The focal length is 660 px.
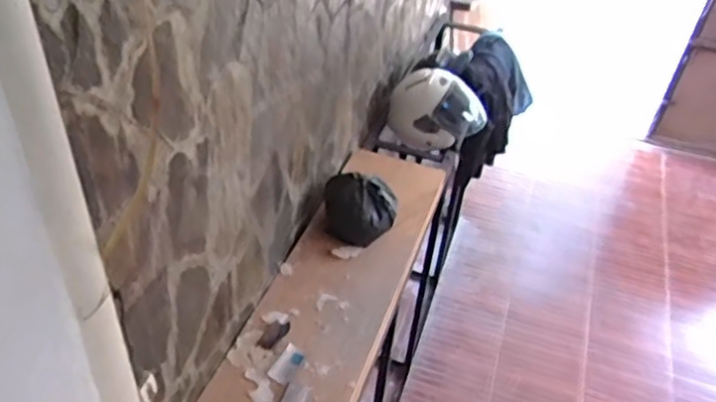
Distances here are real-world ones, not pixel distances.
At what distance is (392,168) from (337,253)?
39.4cm

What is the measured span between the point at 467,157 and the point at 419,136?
0.593m

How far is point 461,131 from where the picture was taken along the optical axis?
231.6 cm

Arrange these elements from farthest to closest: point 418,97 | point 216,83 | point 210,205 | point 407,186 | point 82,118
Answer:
point 418,97, point 407,186, point 210,205, point 216,83, point 82,118

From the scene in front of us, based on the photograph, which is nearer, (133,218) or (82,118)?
(82,118)

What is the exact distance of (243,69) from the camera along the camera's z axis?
3.790 ft

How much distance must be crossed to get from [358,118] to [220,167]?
0.950 metres

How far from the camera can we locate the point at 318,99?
64.76 inches

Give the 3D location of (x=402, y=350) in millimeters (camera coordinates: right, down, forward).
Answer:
(196, 659, 2901)

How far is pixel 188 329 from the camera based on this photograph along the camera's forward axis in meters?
1.218

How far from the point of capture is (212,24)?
100.1 centimetres

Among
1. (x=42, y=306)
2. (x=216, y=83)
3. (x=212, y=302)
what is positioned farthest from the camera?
(x=212, y=302)

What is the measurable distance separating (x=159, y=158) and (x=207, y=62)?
0.567 ft

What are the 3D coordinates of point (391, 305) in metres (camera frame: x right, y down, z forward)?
(0.085, 0.264, 1.673)

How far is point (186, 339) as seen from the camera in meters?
1.228

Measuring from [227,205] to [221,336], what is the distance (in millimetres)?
336

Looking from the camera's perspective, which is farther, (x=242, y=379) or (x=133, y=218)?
(x=242, y=379)

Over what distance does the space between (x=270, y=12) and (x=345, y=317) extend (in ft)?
2.425

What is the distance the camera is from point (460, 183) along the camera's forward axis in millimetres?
2910

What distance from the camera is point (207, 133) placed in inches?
42.48

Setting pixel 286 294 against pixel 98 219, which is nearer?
pixel 98 219

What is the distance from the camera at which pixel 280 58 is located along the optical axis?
132.7 cm

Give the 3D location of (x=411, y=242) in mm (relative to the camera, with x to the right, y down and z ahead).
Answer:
(150, 116, 1848)
